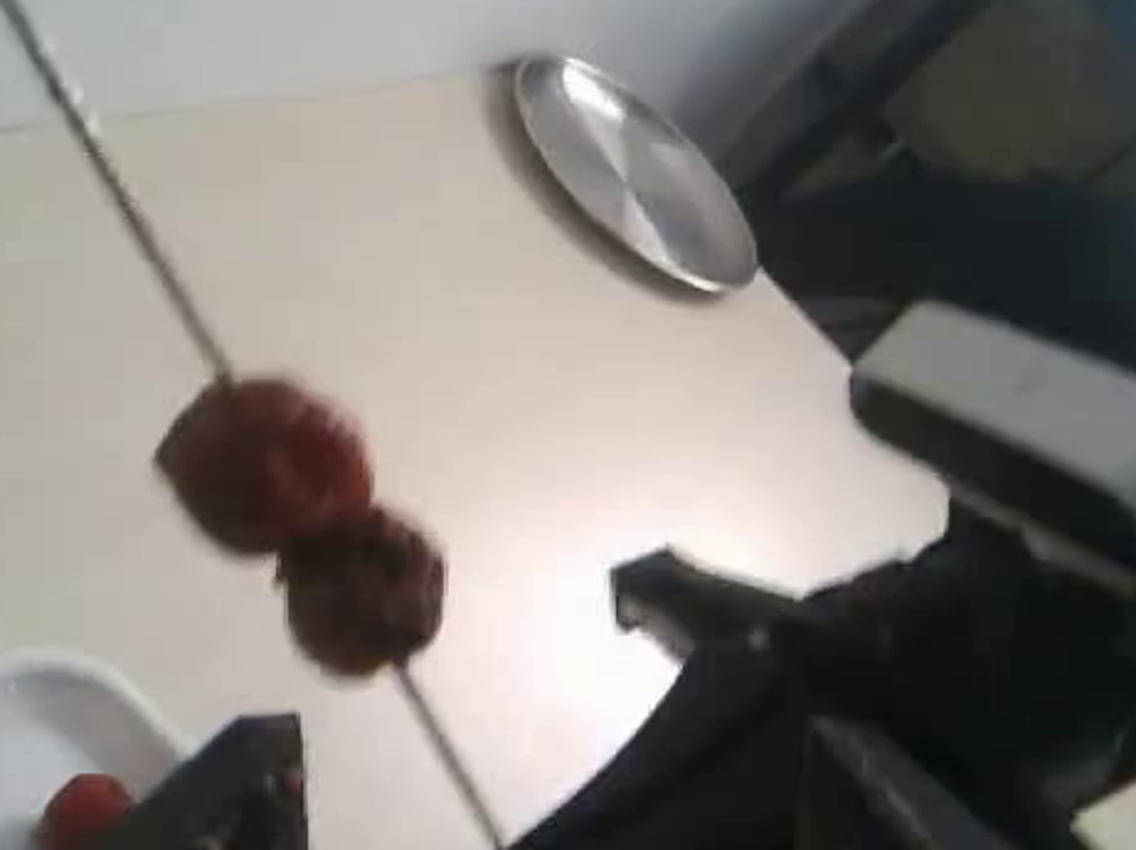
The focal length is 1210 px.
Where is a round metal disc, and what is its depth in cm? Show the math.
Position in the image: (646, 186)
Endpoints: (518, 68), (750, 278)
Span in the image = sqrt((750 - 518)^2 + (278 - 68)^2) = 313 px
Real span ≈ 20.2 cm
Distance from the camera = focal length * real span / span in the image = 1210 * 20.2 / 313 = 78.1 cm
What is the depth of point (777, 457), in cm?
69.7
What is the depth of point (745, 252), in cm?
82.8
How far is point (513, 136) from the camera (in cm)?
72.7
